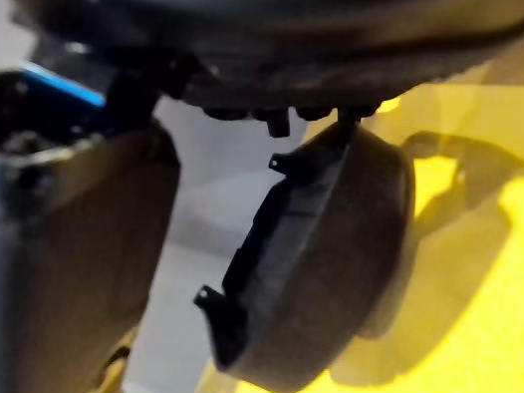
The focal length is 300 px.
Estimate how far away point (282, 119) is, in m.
0.124
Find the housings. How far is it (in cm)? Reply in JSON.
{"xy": [323, 258], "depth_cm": 10.3}
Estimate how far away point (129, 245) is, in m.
0.059
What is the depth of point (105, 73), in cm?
5.0
